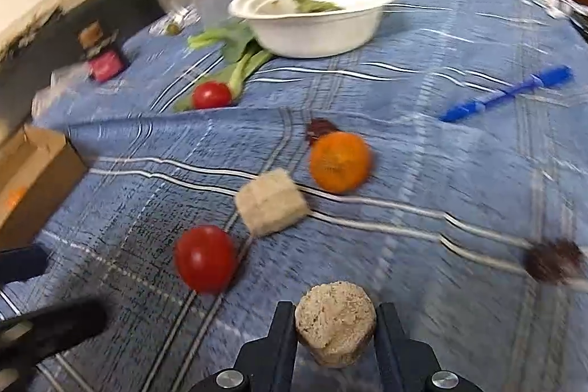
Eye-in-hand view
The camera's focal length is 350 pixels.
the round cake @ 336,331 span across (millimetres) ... 27
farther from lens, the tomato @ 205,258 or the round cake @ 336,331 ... tomato
